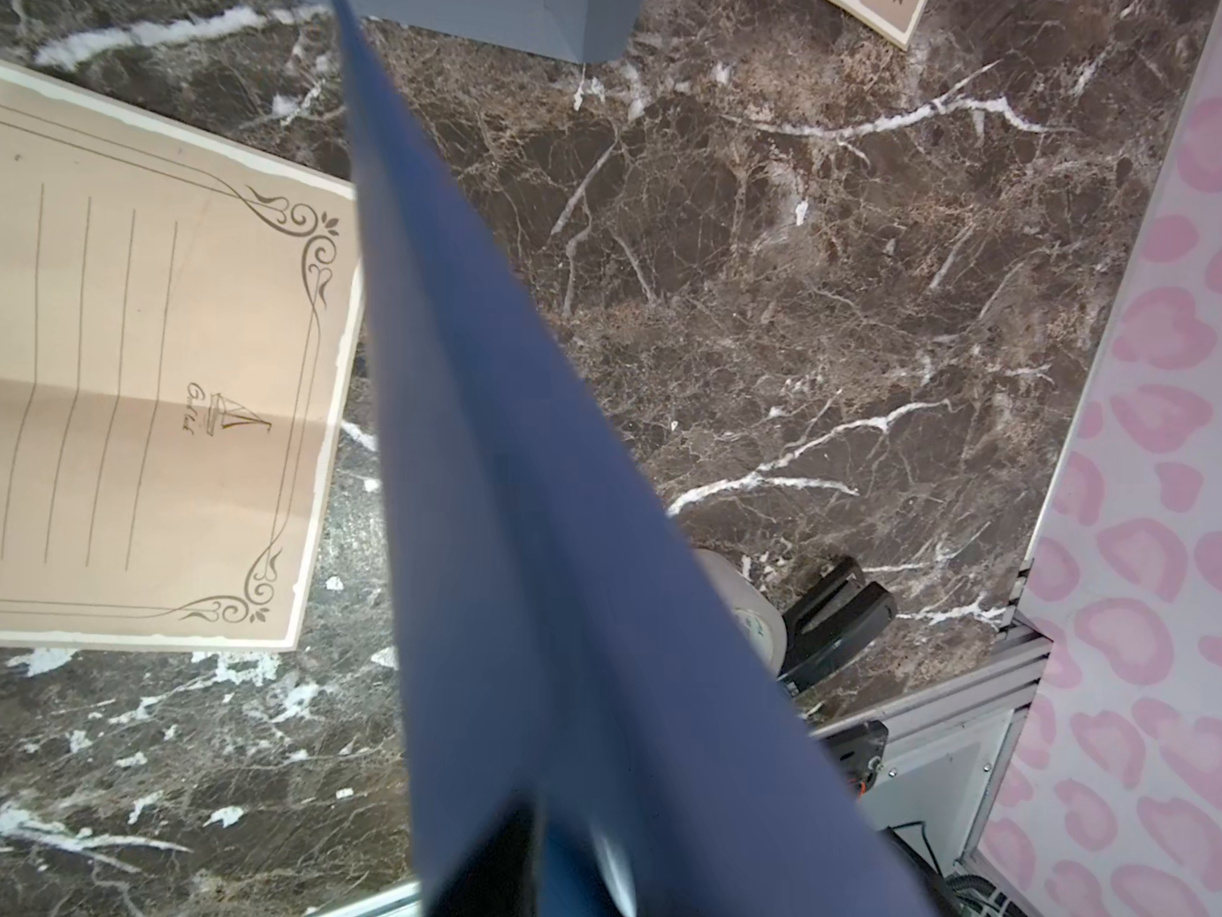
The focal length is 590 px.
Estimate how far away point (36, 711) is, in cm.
24.8
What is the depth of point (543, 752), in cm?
9.7
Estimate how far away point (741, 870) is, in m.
0.071
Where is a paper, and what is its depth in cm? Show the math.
Pixel: (149, 258)
Opposite edges: (134, 647), (137, 110)
Apparent span = √((137 - 134)² + (647 - 110)²) = 537 px
Actual span ≈ 18.4 cm
Depth = focal length × actual span / apparent span = 590 × 18.4 / 537 = 20.2 cm
